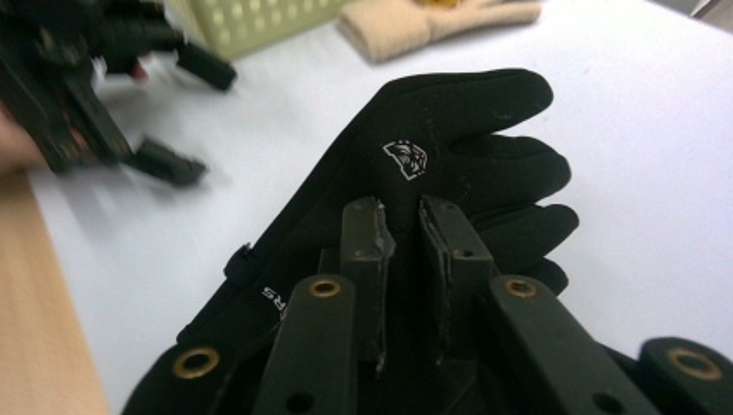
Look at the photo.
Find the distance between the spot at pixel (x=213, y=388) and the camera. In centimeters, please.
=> about 5.3 cm
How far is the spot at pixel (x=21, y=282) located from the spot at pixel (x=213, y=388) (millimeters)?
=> about 240 mm
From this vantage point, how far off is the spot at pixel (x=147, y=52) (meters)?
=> about 0.242 m
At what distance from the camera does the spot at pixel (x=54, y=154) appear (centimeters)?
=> about 18.8 cm
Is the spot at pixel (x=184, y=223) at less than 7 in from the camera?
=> nope
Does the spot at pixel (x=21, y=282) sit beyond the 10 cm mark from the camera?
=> yep
